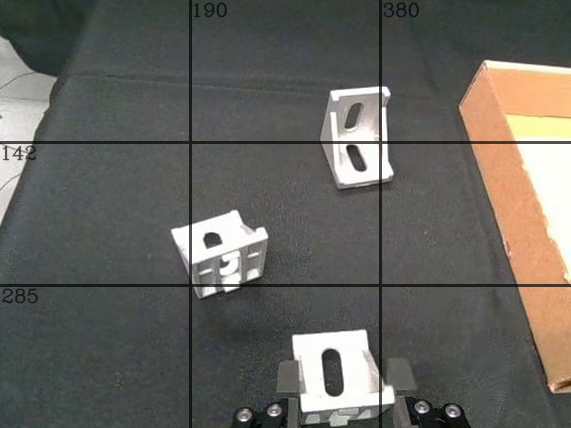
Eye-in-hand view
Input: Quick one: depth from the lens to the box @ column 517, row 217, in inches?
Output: 9.4 inches.
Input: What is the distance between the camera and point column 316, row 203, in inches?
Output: 9.9 inches.
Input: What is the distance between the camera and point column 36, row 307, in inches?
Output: 8.1 inches.
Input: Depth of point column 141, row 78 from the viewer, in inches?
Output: 11.5 inches.
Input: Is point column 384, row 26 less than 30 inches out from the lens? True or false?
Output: True.
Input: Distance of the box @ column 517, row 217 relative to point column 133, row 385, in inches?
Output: 8.5 inches.
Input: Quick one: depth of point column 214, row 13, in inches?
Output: 13.2 inches.
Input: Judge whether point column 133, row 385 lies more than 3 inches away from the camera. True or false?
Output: True.
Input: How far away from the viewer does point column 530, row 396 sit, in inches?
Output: 8.1 inches.
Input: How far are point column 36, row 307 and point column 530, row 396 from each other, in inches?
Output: 9.5 inches.
